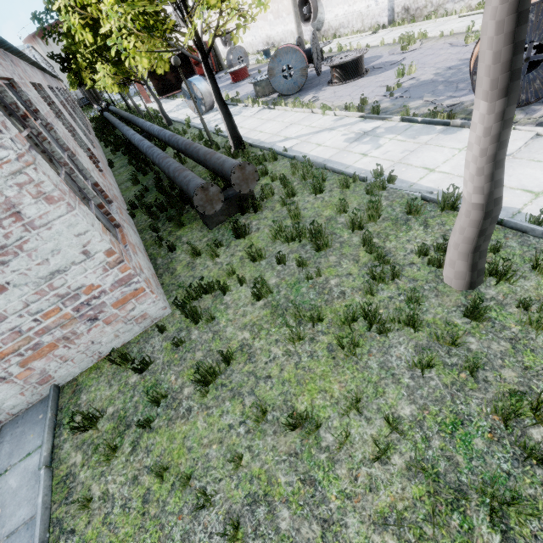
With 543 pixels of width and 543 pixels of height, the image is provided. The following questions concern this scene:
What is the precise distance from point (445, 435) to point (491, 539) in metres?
0.79

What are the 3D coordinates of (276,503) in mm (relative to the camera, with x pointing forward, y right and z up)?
(2943, 51, -2516)

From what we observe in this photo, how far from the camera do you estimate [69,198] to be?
12.9 feet

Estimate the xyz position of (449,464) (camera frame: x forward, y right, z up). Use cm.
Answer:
(274, 179, -195)

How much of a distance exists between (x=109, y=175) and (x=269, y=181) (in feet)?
28.9

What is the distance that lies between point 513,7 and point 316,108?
11.2 meters

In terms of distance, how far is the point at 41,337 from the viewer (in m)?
4.51

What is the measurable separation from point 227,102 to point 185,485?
2027 centimetres

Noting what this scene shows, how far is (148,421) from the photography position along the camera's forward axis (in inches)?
156

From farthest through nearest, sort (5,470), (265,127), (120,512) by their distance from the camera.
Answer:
(265,127) > (5,470) > (120,512)

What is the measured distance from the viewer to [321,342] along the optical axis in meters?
4.09

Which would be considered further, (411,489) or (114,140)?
(114,140)

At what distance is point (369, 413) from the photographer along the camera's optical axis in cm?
326

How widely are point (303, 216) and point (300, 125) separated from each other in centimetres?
637

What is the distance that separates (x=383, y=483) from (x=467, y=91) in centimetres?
1089

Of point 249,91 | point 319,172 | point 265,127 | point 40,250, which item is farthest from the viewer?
point 249,91

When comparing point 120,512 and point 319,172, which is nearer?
point 120,512

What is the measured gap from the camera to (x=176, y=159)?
1305 cm

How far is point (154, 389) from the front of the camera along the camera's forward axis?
159 inches

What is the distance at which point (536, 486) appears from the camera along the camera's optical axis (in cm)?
246

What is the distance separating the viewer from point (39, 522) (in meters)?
3.41

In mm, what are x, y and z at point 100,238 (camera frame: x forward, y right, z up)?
(4250, -2676, 511)

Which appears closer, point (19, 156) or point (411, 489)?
point (411, 489)
